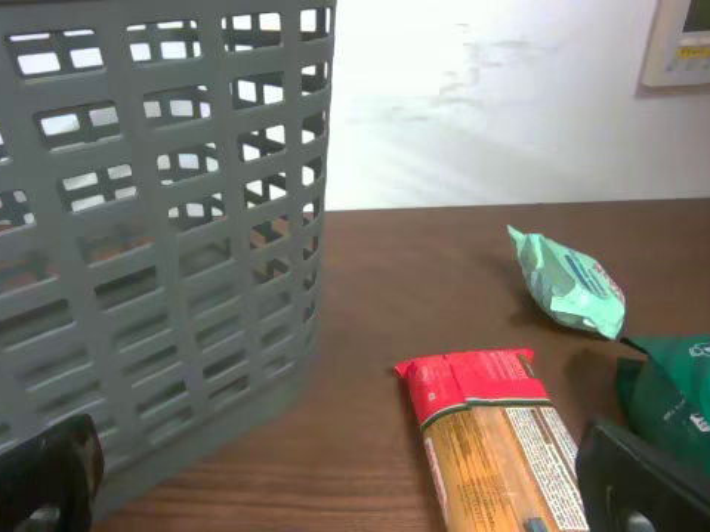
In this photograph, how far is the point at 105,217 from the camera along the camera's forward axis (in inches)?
6.64

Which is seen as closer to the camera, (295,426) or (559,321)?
(295,426)

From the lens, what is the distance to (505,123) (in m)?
0.58

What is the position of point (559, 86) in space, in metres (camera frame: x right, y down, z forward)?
(0.236, -0.208, 0.559)

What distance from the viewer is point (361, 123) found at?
1.885 ft

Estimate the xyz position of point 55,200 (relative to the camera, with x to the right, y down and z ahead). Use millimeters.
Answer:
(-100, -22, 156)

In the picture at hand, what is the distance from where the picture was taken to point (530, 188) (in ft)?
2.03

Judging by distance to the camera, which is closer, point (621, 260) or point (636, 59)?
point (621, 260)

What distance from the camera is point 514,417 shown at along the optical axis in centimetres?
27.1

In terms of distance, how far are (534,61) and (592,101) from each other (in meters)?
0.09

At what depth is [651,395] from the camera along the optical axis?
26.9 centimetres

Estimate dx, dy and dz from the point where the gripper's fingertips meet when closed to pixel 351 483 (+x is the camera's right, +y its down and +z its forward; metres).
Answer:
(0.001, 0.090, 0.179)

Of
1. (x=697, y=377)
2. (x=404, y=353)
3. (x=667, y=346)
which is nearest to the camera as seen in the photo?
(x=697, y=377)

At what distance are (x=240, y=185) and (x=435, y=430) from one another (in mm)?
175

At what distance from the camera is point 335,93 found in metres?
0.56

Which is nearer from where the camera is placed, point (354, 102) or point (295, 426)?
point (295, 426)

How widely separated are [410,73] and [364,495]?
0.45 metres

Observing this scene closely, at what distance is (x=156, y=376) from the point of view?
228 millimetres

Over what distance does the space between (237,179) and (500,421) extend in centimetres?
19.1

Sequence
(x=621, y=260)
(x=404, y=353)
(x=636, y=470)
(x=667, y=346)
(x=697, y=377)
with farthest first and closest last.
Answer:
(x=621, y=260)
(x=404, y=353)
(x=667, y=346)
(x=697, y=377)
(x=636, y=470)

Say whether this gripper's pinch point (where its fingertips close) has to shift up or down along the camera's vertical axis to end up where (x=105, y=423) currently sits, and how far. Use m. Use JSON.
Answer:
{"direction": "down", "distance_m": 0.041}

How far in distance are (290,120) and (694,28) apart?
543mm

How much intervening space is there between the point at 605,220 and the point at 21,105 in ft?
1.94

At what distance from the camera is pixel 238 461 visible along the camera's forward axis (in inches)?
11.39

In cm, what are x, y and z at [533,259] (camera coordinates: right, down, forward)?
(15.3, -0.6, 41.7)

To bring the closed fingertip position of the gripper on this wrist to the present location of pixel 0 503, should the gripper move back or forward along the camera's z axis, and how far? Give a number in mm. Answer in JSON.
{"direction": "back", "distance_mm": 28}

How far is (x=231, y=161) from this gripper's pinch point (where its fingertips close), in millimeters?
133
